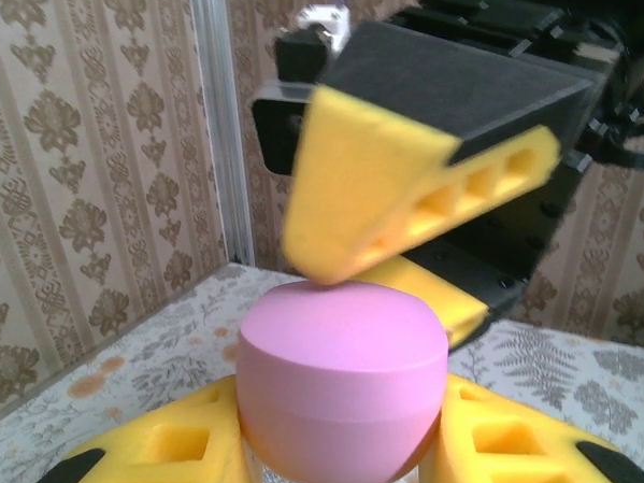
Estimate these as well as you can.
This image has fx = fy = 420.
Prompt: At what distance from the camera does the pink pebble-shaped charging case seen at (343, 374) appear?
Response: Maybe 60 millimetres.

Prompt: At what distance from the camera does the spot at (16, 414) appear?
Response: Maybe 472 millimetres.

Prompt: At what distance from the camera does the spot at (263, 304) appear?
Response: Maybe 82 millimetres.

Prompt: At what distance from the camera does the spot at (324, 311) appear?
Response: Maybe 76 millimetres.

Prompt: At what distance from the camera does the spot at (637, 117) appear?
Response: Maybe 148 millimetres.

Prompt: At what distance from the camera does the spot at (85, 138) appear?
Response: Maybe 550 millimetres.

